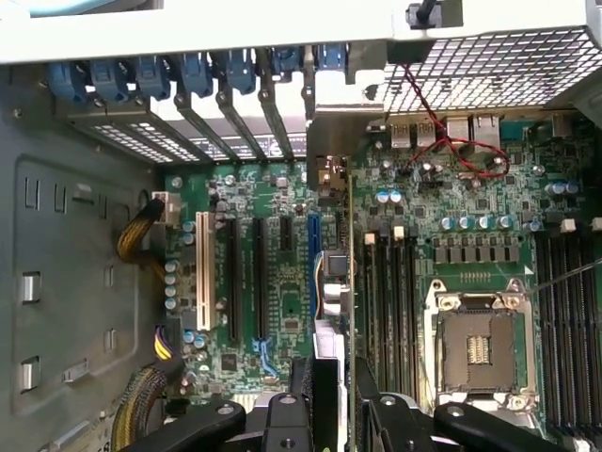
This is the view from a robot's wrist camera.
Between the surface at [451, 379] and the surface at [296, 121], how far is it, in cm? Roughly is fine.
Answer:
21 centimetres
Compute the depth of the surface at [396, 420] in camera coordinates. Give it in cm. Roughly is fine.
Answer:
9 centimetres
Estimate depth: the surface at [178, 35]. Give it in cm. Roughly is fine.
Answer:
13 centimetres
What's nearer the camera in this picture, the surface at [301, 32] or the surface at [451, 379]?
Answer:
The surface at [301, 32]
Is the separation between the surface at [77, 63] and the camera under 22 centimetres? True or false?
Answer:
True
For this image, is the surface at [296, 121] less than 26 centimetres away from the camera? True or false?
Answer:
True
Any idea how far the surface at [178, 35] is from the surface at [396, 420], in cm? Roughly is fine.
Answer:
14 centimetres
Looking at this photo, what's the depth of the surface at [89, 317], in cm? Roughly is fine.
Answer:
21 centimetres
